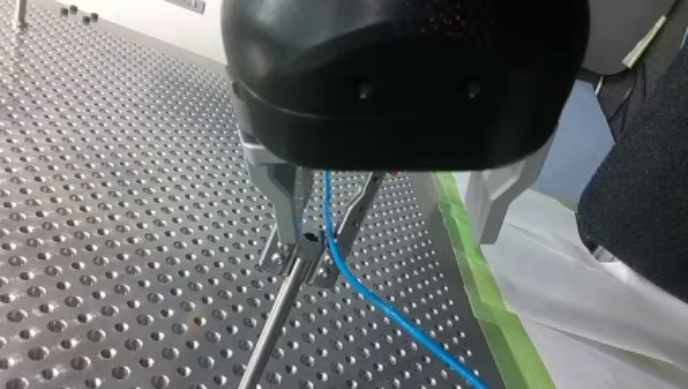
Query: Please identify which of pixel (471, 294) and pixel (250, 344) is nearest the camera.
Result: pixel (250, 344)
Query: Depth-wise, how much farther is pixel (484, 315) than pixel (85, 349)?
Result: 18.3 cm
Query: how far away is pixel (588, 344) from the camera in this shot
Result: 47.2 cm
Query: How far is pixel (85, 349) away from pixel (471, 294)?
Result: 32.7 cm
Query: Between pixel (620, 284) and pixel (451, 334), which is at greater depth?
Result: pixel (620, 284)
